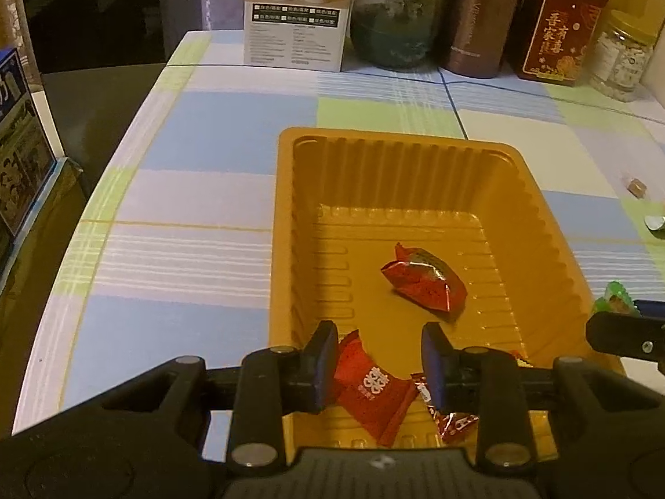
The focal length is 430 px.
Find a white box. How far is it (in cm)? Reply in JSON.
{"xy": [301, 1], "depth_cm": 47.4}
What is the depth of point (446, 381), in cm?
9.9
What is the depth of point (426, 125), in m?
0.501
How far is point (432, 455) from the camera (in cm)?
6.1
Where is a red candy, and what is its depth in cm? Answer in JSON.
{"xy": [373, 384], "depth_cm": 24.4}
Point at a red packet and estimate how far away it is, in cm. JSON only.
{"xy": [420, 279], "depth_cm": 30.7}
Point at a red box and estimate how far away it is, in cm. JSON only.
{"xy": [562, 33], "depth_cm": 57.1}
